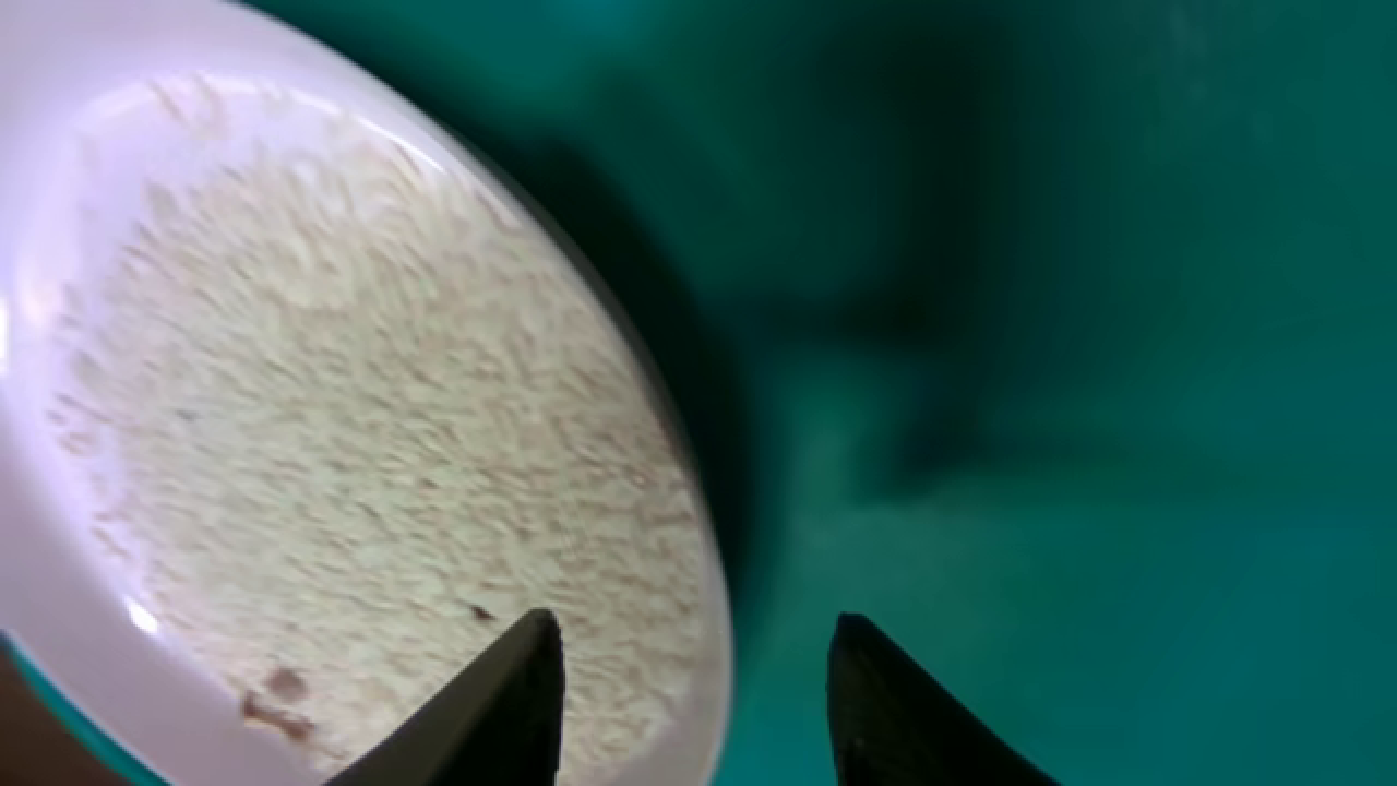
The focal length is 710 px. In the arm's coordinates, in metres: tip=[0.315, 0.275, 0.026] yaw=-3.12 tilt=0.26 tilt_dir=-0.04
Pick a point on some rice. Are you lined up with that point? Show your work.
Rice: pixel (356, 391)
Spot straight below the gripper: (736, 528)
Offset right in the image ≈ -0.072 m
Offset up in the image ≈ 0.017 m
Image right, in the arm's axes = (cos(yaw), sin(yaw)) = (cos(-3.12), sin(-3.12)) = (-1.000, -0.022)
Image up, in the arm's axes = (-sin(yaw), cos(yaw)) = (0.022, -1.000)
Move = offset right × image right + offset up × image up = -0.072 × (-1.000, -0.022) + 0.017 × (0.022, -1.000) = (0.072, -0.015) m
New position = tip + move = (0.315, 0.275) + (0.072, -0.015) = (0.387, 0.260) m
Distance to move = √(0.072² + (-0.015)²) = 0.074 m
Lined up (within 0.02 m)? 0.074 ≥ 0.02, so no
